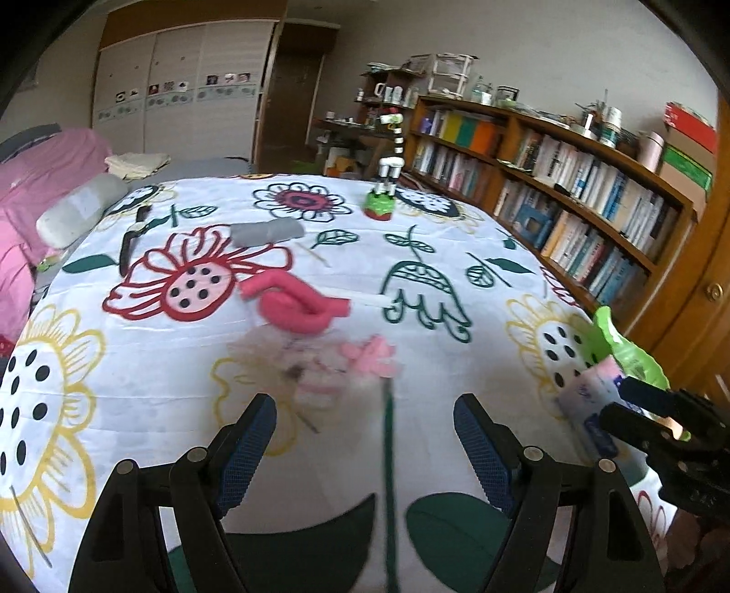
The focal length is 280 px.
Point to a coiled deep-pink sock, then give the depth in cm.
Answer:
(292,304), 21.0 cm

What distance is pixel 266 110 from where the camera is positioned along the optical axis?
269.4 centimetres

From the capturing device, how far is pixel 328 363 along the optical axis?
0.20 metres

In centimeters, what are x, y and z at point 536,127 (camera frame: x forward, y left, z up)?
(77.9, -68.4, 78.4)

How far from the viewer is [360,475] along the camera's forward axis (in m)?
0.15

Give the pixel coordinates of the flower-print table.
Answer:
(137,411)

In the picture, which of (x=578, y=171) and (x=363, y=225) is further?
(x=578, y=171)

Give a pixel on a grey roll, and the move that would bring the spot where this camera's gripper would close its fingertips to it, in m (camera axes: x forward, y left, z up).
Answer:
(267,231), offset (0.149, 0.107, 0.131)

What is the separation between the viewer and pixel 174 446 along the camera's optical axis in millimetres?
127

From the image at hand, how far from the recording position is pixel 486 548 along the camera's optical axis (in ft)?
0.39

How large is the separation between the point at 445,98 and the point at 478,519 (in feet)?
5.57

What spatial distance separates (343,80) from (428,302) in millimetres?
4123

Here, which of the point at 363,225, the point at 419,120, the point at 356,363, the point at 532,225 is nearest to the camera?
the point at 356,363

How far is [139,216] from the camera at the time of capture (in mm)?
275

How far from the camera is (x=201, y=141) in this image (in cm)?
235.8

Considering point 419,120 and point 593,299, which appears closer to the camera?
point 593,299

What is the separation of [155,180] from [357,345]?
6.392 feet

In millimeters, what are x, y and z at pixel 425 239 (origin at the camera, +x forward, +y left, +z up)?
(383, -83, 116)

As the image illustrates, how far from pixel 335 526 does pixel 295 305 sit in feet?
0.51

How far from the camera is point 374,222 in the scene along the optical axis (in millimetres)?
388
